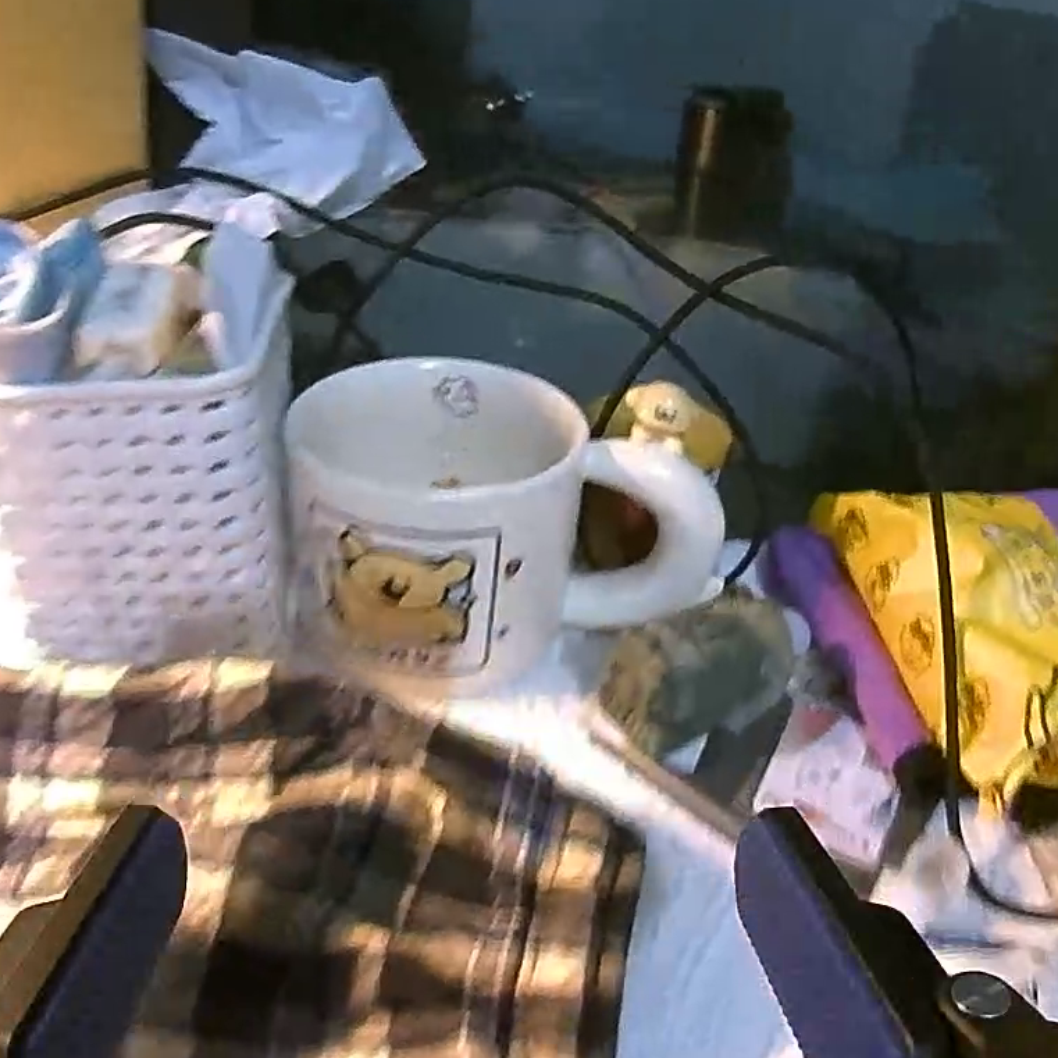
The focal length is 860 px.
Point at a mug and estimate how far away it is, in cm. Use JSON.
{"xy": [395, 574], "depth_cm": 25.0}
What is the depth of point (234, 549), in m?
0.24
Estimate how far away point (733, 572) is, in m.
0.31
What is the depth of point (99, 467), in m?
0.22
